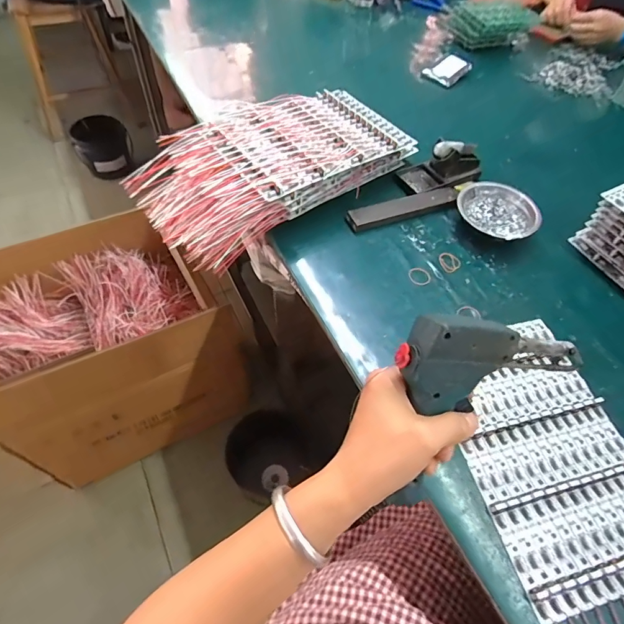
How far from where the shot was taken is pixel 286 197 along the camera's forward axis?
581mm

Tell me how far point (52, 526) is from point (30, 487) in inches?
4.43

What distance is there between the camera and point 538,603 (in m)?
0.38

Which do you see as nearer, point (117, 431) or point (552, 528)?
point (552, 528)

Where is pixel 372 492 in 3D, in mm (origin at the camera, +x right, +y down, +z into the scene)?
(40, 119, 273)

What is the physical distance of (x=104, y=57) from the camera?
5.554 ft

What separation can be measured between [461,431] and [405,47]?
152.3 centimetres

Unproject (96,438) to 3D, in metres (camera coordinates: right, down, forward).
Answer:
(-0.455, 0.268, 0.895)

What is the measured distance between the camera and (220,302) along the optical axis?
3.173ft

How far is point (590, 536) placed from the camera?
41.2 cm

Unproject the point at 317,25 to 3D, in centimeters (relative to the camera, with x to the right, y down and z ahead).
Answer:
(2.1, -101.5, 146.7)

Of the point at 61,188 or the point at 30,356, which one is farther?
the point at 61,188

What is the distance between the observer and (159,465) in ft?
3.59

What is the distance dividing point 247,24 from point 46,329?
130.3 centimetres

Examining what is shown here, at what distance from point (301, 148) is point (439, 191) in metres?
0.25

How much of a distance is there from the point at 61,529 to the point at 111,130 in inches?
55.57

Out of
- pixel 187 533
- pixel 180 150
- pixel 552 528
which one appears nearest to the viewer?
pixel 552 528

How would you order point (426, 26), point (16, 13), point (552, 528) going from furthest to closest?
point (16, 13) > point (426, 26) > point (552, 528)

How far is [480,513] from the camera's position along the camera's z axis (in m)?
0.42

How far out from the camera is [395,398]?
0.29 m

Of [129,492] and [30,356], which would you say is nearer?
[30,356]

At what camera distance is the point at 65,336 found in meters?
0.96

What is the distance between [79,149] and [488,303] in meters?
1.70
